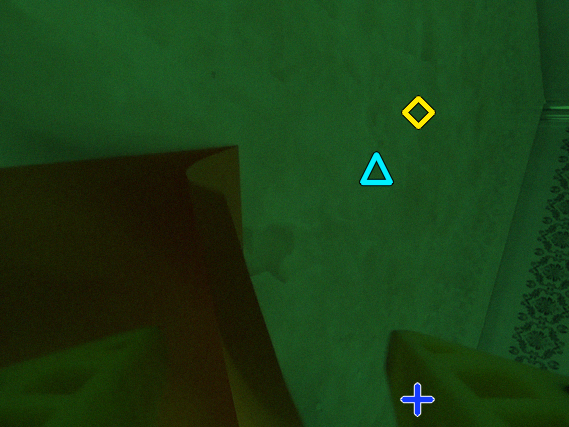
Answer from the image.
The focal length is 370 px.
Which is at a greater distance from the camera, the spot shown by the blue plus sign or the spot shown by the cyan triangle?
Given the spot shown by the blue plus sign and the spot shown by the cyan triangle, the farther one from the lens is the spot shown by the cyan triangle.
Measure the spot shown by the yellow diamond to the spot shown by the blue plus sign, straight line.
Between the spot shown by the yellow diamond and the spot shown by the blue plus sign, the distance is 23.3cm.
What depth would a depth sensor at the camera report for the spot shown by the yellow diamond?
The picture puts the spot shown by the yellow diamond at a depth of 26.9cm.
